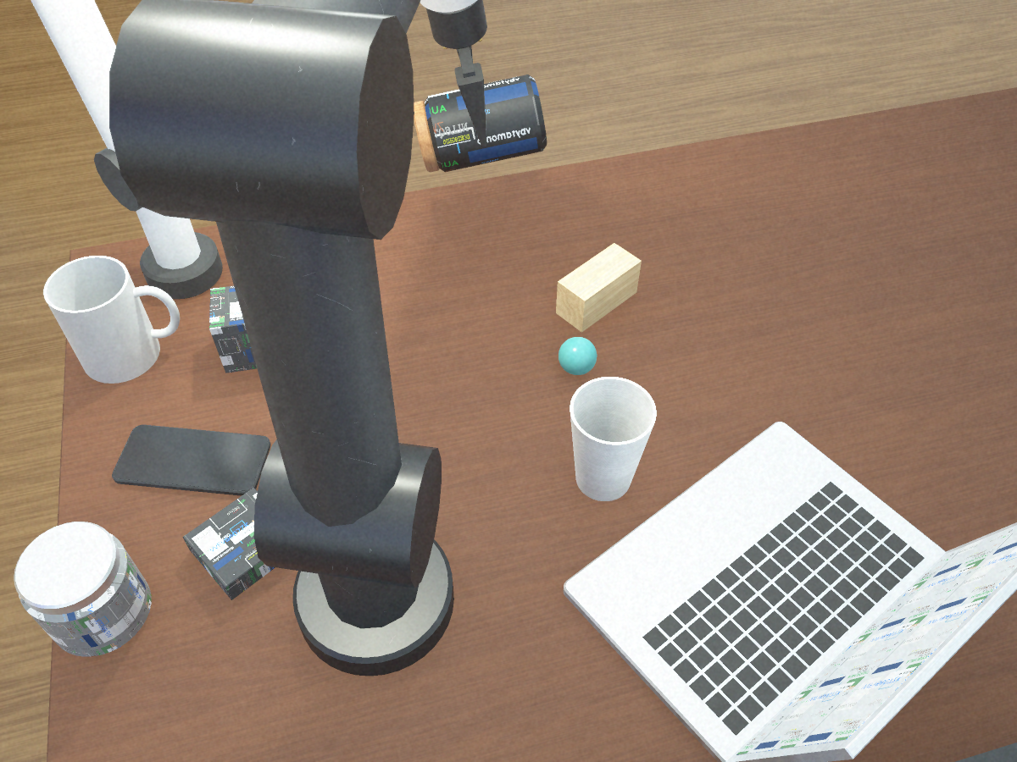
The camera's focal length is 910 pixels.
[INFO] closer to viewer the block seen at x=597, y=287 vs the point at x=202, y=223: the block seen at x=597, y=287
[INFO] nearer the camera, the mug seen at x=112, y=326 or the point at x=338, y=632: the point at x=338, y=632
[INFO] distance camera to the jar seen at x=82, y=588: 0.753 meters
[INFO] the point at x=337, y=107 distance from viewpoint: 0.409 meters
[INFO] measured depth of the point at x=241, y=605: 0.847 meters
